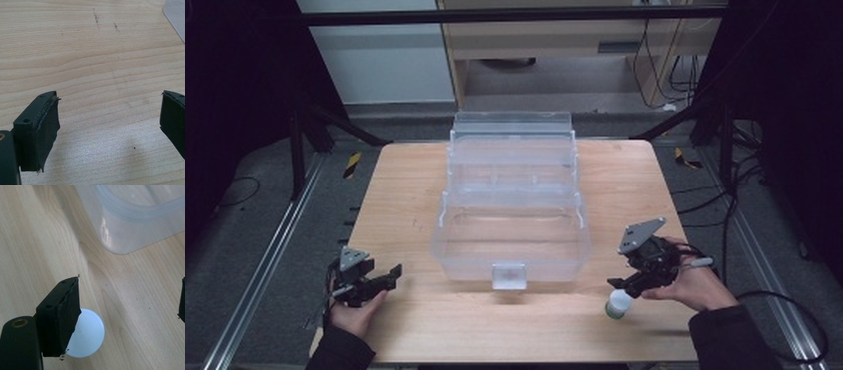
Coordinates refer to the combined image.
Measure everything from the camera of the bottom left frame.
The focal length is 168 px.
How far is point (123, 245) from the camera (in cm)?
20.7
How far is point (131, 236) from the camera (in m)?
0.18
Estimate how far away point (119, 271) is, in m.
0.21
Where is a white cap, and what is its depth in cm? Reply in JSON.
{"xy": [87, 333], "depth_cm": 14.0}
